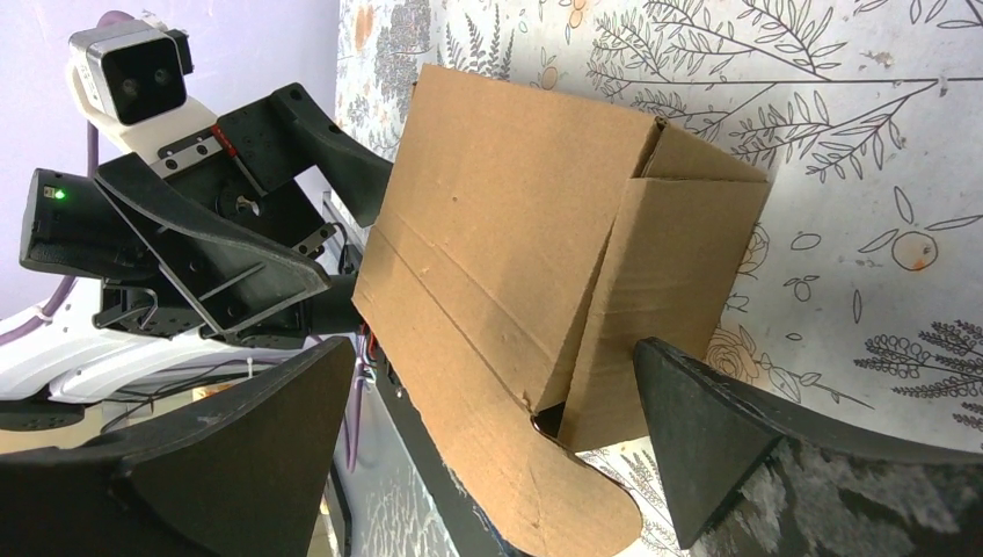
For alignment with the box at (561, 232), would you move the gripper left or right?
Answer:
right
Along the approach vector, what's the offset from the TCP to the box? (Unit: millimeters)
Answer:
26
